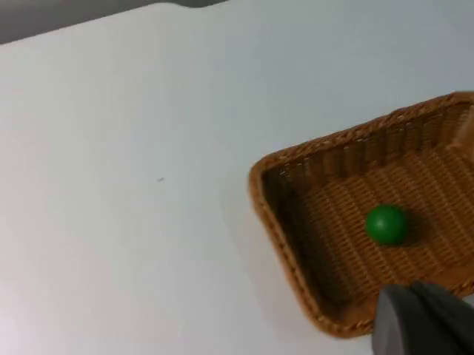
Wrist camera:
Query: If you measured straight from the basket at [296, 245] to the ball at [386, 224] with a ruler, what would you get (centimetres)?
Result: Estimated: 9.6 cm.
